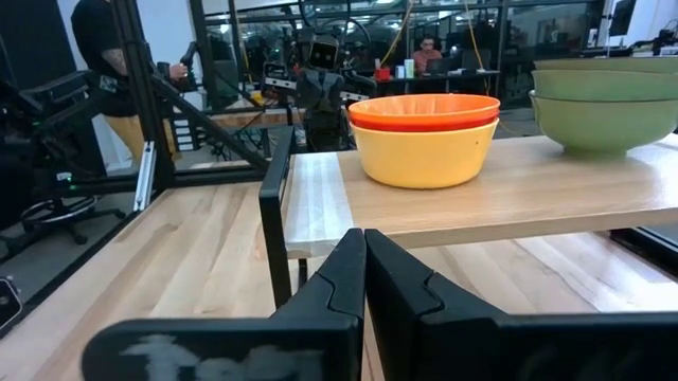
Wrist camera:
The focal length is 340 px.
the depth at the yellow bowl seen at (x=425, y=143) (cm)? That's 24.1 cm.
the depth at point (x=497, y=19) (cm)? That's 384.3 cm.
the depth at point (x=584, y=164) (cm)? That's 29.3 cm.
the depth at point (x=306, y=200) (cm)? That's 25.8 cm.
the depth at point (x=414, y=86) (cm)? That's 376.0 cm.
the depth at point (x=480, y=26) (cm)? That's 387.1 cm.
